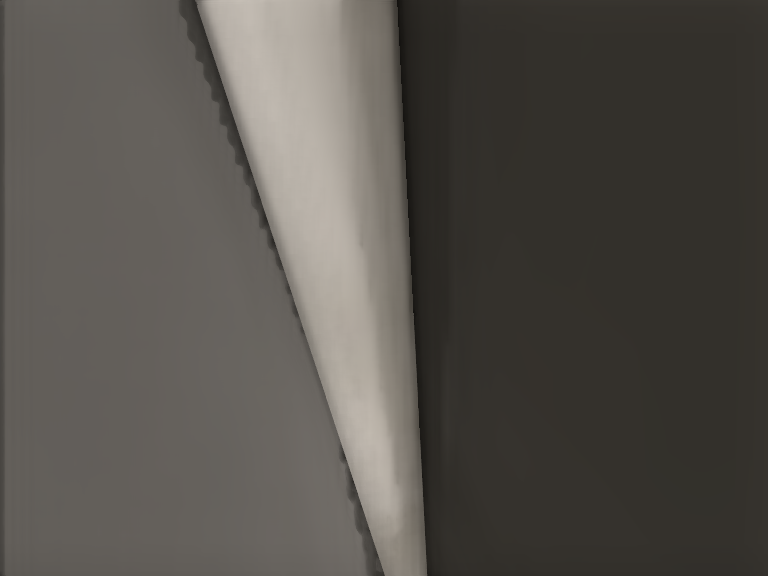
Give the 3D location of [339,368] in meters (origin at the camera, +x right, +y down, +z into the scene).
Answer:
(-0.044, 0.079, 0.381)

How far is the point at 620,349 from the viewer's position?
110 mm

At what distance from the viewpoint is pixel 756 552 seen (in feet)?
0.279

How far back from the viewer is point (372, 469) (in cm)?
53.5

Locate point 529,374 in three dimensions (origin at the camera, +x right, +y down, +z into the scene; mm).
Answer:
(63, 37, 168)

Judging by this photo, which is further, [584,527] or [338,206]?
[338,206]

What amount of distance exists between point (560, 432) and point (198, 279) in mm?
145

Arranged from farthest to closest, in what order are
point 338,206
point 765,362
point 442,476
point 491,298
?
point 442,476, point 338,206, point 491,298, point 765,362

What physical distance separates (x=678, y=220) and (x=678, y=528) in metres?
0.085

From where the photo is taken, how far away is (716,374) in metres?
0.084

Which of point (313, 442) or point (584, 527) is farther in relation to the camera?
point (313, 442)

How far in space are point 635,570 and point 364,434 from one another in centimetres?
36.8

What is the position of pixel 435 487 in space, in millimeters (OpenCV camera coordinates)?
(66, 256, 496)

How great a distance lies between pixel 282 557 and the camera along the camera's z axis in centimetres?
8.5

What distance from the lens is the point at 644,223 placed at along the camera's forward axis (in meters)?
0.092

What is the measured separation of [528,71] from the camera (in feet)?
0.388

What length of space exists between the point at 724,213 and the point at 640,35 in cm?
4.1

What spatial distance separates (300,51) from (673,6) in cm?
18.3

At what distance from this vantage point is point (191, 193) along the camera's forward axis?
0.088m

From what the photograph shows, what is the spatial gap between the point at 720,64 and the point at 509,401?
0.161m

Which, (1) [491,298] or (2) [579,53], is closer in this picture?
(2) [579,53]

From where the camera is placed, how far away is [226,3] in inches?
7.37

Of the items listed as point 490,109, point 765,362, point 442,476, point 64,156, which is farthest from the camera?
point 442,476
